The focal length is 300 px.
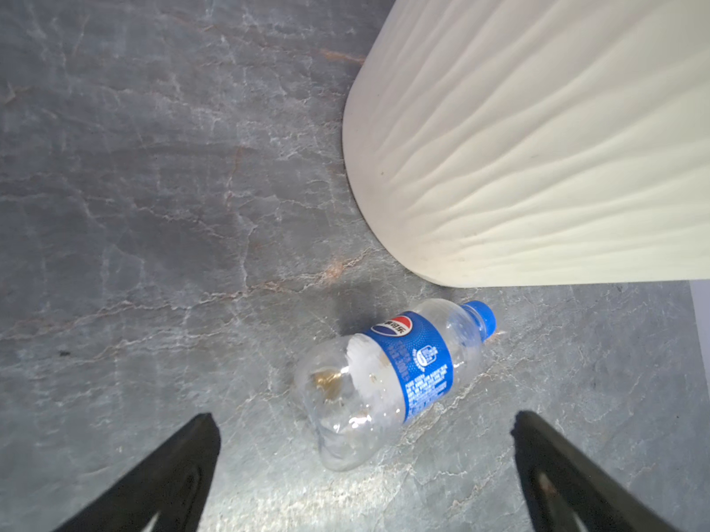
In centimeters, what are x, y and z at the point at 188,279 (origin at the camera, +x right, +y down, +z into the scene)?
(-9.8, 0.8, 18.0)

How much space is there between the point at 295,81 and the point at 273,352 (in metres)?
0.19

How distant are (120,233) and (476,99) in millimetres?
192

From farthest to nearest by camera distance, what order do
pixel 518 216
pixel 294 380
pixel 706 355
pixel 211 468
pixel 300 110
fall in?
pixel 706 355, pixel 300 110, pixel 294 380, pixel 518 216, pixel 211 468

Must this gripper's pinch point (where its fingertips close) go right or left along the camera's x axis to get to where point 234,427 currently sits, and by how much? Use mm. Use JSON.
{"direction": "left", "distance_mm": 72}

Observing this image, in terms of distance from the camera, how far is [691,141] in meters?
0.08

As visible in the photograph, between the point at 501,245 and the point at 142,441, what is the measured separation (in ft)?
0.70

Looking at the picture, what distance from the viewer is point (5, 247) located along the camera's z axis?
0.15 meters

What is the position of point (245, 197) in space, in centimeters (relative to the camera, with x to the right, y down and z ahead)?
(-7.3, -4.3, 20.1)

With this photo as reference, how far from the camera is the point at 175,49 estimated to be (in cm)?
19.4

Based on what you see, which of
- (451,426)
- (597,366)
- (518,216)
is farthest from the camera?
(597,366)

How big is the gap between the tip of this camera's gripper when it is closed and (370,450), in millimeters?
83

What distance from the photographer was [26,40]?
0.531ft

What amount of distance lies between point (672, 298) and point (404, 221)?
0.57 m

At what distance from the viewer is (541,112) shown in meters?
0.10

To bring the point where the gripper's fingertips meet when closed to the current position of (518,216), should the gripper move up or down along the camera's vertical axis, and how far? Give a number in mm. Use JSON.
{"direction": "up", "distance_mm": 71}

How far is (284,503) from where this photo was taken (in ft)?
0.61

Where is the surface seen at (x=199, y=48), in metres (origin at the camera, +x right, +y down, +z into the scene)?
(-0.104, -0.136, 0.201)

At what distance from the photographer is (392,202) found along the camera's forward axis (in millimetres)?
200

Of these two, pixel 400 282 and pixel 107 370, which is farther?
pixel 400 282

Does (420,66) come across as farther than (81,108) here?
No

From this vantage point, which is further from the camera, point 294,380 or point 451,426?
point 451,426

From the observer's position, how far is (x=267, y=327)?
0.642 feet

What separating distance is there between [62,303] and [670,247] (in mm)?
271

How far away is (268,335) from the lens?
7.69 inches

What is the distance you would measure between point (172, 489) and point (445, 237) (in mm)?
162

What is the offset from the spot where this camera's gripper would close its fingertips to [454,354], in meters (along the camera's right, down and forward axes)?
(0.061, 0.002, 0.091)
